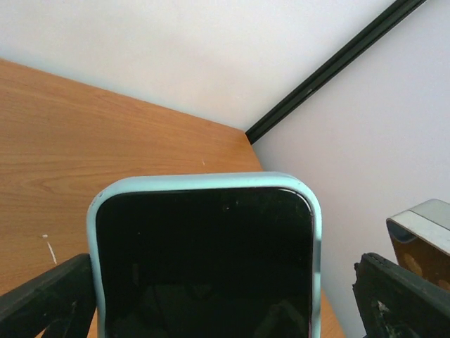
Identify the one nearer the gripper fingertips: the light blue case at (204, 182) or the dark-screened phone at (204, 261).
the dark-screened phone
